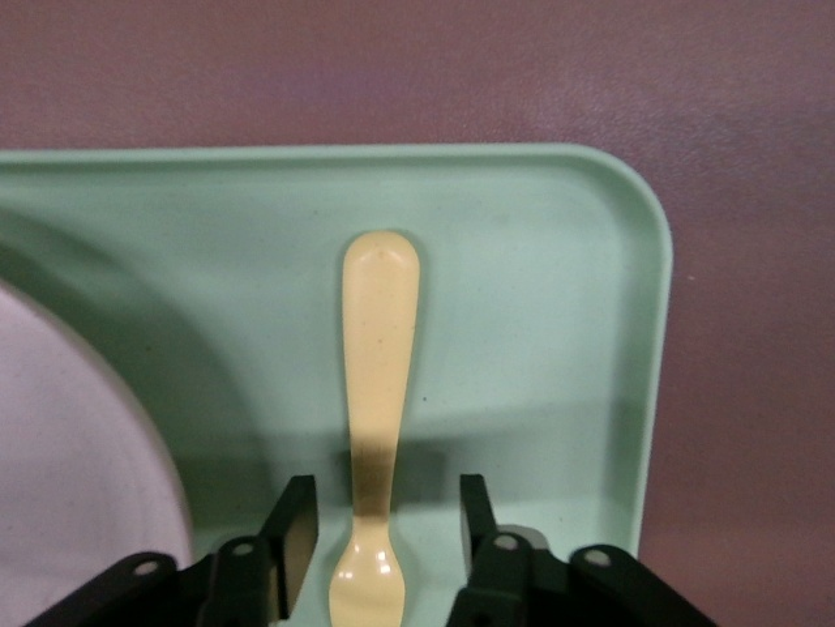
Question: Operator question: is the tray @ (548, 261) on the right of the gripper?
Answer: Yes.

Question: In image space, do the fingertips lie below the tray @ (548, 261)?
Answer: Yes.

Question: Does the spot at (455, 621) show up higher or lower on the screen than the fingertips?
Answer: Lower.

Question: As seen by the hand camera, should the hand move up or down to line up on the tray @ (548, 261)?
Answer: Up.

